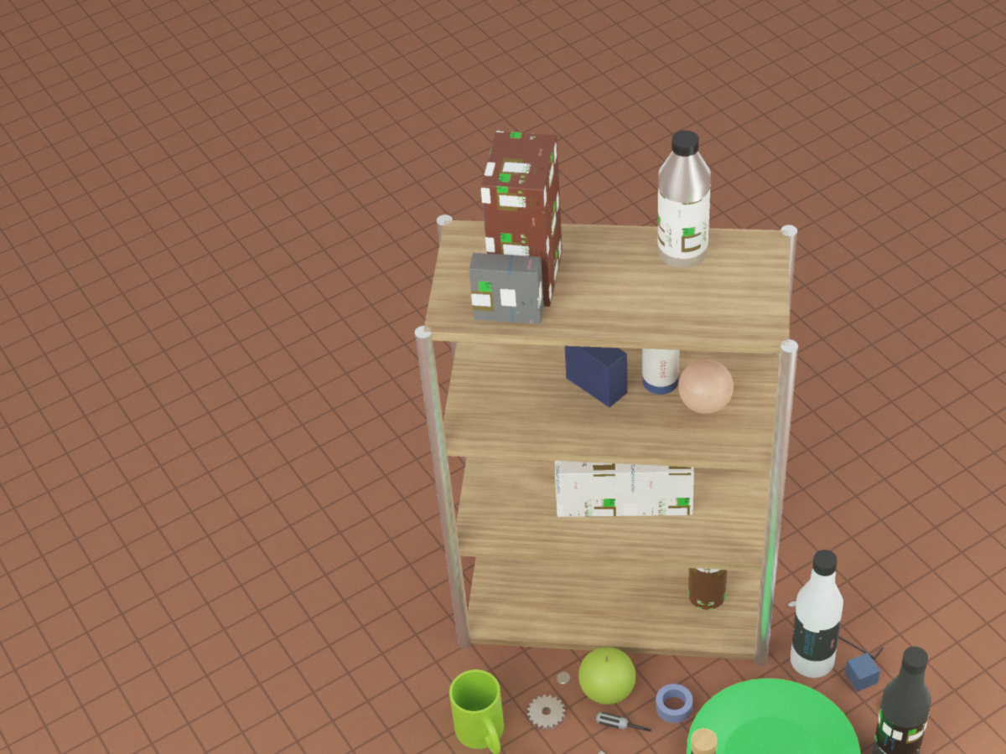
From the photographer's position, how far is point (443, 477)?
2.171 metres

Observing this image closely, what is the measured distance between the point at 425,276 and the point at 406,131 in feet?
1.261

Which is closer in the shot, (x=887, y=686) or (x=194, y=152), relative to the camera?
(x=887, y=686)

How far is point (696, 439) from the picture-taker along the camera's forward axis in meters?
2.129

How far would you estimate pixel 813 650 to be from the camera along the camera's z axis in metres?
2.339

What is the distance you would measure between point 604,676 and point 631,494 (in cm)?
25.3

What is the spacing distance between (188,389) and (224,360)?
80 mm

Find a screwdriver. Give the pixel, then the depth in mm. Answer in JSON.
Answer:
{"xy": [616, 721], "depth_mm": 2341}

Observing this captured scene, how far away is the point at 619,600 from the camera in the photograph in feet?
8.120

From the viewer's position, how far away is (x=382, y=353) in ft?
9.334

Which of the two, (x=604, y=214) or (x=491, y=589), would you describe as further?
(x=604, y=214)

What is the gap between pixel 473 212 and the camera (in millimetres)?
3061

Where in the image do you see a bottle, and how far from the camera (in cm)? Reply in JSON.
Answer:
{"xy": [683, 203], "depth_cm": 196.2}

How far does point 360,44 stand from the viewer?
134.06 inches

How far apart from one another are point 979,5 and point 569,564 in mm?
1541

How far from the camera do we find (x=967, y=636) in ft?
7.929

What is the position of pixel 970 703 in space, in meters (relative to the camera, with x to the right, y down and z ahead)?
(0.626, 0.438, 2.346)

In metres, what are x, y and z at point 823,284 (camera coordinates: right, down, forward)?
(0.530, -0.153, 2.891)

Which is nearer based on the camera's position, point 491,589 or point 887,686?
point 887,686
